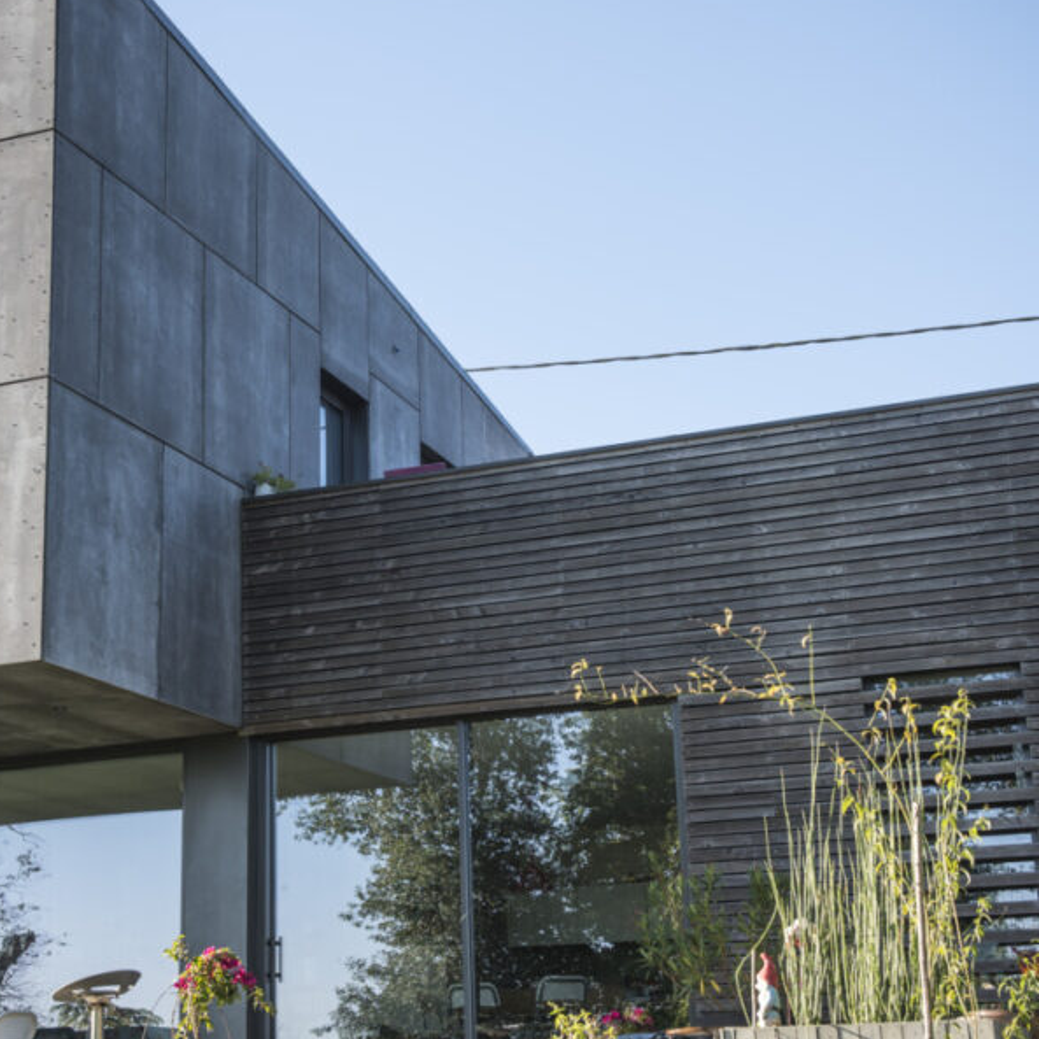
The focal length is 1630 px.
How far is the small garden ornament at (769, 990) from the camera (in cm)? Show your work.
Edge pixels: (766, 952), (770, 1027)
True span ≈ 25.5 cm
Apparent span = sqrt((770 - 766)^2 + (1027 - 952)^2) = 75 px
Depth = focal length * true span / apparent span = 1630 * 25.5 / 75 = 554.2 cm
